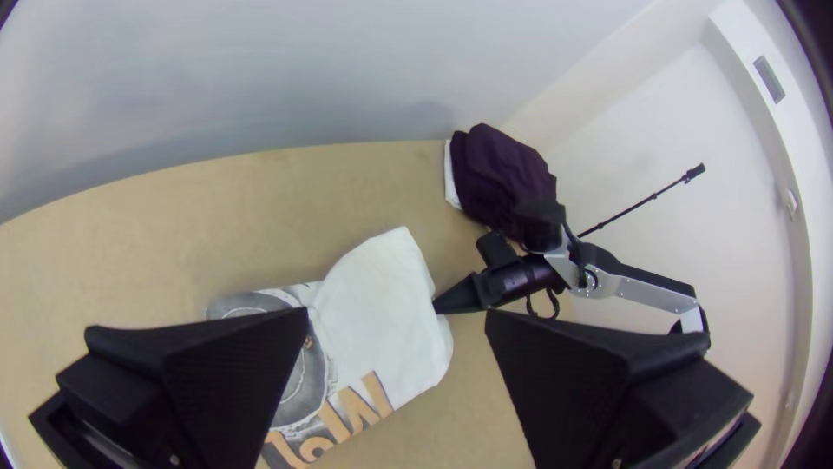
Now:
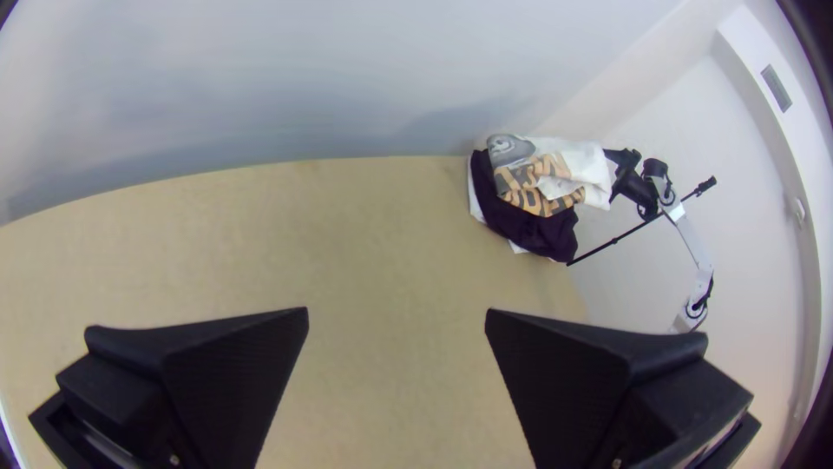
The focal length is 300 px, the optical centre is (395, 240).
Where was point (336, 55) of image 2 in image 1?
[303, 40]
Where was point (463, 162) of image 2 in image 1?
[440, 147]
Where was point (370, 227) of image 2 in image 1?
[338, 216]
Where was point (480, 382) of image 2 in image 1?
[456, 375]
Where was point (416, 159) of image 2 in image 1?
[389, 145]
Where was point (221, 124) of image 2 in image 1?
[190, 116]
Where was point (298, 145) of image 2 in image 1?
[269, 134]
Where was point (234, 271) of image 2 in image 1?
[199, 267]
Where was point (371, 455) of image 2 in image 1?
[343, 452]
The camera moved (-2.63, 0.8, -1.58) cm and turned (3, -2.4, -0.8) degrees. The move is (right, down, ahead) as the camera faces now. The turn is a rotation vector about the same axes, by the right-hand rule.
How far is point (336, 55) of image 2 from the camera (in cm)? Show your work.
Same point in image 1: (303, 40)
Lens distortion: too large to triangulate
Depth ≈ 41.4 cm
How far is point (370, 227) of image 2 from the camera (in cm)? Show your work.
Same point in image 1: (338, 216)
Lens distortion: small
Without the rotation = (338, 216) rotated by (-3, 2.4, 0.8) degrees = (351, 231)
Parallax in x = 351 − 370 = -19 px
Pixels from centre = 351 − 395 = -44 px
Depth = (focal length × move right − pixels from centre × move ahead) / parallax = (300 × (-2.63) − (-44) × (-1.58)) / (-19) = (-789 − 69.52) / (-19) = -858.52 / (-19) = 45.2 cm
